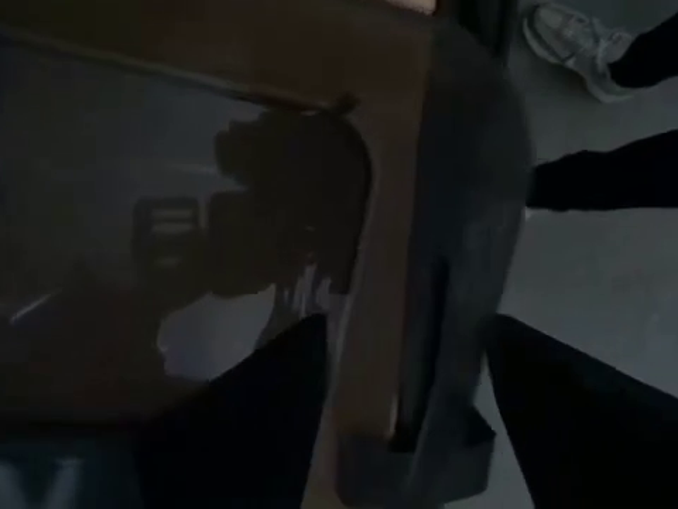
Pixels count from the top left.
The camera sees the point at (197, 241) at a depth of 155 millimetres.
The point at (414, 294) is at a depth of 175 millimetres.
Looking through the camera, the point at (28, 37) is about 136 millimetres away.
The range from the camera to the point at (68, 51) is 138 millimetres.
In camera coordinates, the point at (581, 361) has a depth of 80 millimetres.
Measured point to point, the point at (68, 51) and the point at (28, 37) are 10 millimetres apart.
